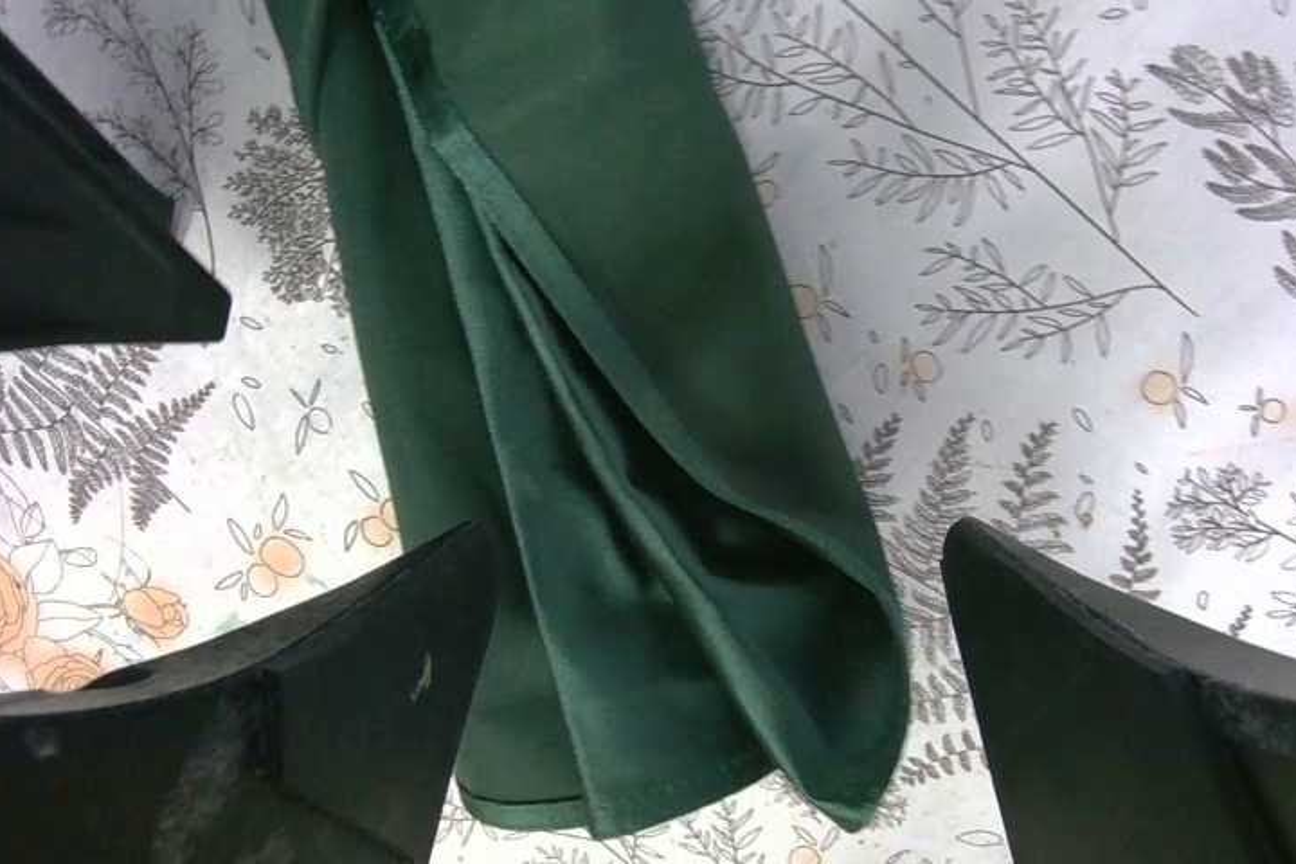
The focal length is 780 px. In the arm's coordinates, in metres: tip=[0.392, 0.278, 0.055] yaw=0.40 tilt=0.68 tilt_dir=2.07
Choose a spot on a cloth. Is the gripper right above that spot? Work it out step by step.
Cloth: at (602, 413)
Going straight down, the gripper lands at: (727, 508)
Offset right in the picture ≈ -0.028 m
Offset up in the picture ≈ 0.019 m
Picture right, in the arm's axes = (cos(yaw), sin(yaw)) = (cos(0.40), sin(0.40)) = (0.921, 0.389)
Picture up, in the arm's axes = (-sin(yaw), cos(yaw)) = (-0.389, 0.921)
Move = offset right × picture right + offset up × picture up = -0.028 × (0.921, 0.389) + 0.019 × (-0.389, 0.921) = (-0.033, 0.007) m
Target = tip + move = (0.392, 0.278) + (-0.033, 0.007) = (0.359, 0.285) m
Length of the move = √((-0.033)² + 0.007²) = 0.034 m
Lined up (within 0.02 m)? 0.034 ≥ 0.02, so no
